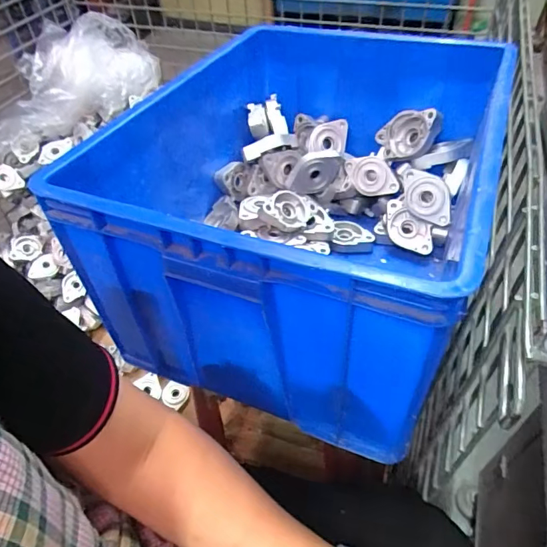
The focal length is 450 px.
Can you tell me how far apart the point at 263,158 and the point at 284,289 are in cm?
42.2

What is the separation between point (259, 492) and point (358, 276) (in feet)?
0.71

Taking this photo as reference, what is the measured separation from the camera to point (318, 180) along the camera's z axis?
2.457 ft

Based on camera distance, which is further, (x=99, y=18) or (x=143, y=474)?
(x=99, y=18)

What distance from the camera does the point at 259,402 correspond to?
55.1 cm

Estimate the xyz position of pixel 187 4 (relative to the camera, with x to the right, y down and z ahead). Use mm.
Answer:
(-225, -702, 1164)

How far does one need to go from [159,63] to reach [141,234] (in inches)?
40.28

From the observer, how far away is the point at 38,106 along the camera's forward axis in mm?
1140

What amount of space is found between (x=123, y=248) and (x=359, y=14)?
1.01 metres

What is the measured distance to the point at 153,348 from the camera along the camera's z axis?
22.14 inches

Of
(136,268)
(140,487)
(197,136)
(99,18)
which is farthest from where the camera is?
(99,18)

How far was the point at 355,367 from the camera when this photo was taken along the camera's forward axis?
1.344 feet

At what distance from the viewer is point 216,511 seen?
0.36 m

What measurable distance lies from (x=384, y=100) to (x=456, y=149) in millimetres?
153

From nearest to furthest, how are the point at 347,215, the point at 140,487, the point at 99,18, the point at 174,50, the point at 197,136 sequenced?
the point at 140,487 → the point at 197,136 → the point at 347,215 → the point at 99,18 → the point at 174,50

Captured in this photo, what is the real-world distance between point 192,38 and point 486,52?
2.779 ft

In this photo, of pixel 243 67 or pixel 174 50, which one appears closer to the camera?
pixel 243 67

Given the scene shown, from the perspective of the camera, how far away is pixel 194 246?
390 mm

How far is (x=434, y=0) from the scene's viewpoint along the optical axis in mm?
1082

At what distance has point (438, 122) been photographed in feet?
2.23

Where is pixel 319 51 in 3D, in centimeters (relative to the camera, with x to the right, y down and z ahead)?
(7.7, -37.0, 74.2)

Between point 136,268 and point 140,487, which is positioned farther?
point 136,268

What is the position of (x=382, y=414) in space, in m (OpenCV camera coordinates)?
(0.108, 0.141, 0.443)
